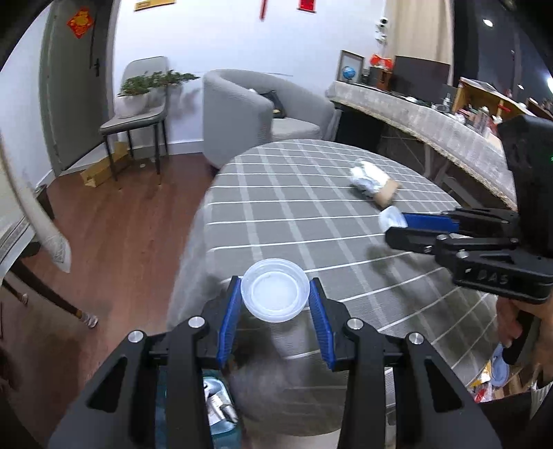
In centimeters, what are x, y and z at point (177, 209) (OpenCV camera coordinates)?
(-49.8, -10.0, 100.2)

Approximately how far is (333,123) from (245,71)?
0.74 metres

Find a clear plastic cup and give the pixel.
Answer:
(275,295)

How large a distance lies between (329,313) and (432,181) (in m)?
1.38

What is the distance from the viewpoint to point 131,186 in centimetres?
111.0

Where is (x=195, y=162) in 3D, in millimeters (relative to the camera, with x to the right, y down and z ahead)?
(-567, -479, 1400)

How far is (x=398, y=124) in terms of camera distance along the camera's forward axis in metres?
0.92

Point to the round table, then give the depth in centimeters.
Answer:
(294, 207), 23.1 centimeters

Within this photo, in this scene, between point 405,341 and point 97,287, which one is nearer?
point 405,341

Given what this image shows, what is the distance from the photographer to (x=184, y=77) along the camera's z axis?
1000mm

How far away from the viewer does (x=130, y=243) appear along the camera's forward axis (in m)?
0.79

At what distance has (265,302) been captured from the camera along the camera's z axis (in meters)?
0.12

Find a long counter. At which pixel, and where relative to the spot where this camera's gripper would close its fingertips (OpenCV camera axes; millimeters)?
[431, 127], offset (748, -518, 587)

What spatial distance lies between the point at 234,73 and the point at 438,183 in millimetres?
1456

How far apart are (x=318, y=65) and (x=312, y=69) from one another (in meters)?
0.07

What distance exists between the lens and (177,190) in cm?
112.6

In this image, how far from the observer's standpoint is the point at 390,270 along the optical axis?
0.576 ft

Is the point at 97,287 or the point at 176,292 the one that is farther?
the point at 97,287

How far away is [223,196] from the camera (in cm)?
22.8

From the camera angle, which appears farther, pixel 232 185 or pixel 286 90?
pixel 286 90
